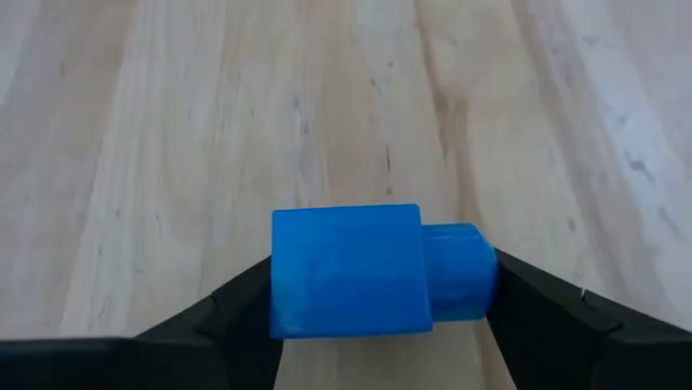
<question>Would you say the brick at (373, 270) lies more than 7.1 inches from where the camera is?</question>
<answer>No</answer>
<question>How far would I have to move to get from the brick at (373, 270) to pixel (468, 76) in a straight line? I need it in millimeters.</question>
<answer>The distance of the brick at (373, 270) from pixel (468, 76) is about 106 millimeters.</answer>
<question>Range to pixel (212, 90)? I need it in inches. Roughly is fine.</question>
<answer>Pixel (212, 90) sits 6 inches from the camera.</answer>
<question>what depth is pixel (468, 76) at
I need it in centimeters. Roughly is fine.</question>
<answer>In this image, the depth of pixel (468, 76) is roughly 15 centimeters.</answer>
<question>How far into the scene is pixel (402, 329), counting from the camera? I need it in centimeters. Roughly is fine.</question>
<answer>Relative to the camera, pixel (402, 329) sits at a depth of 8 centimeters.</answer>
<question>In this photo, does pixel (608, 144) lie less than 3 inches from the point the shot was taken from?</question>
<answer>No</answer>
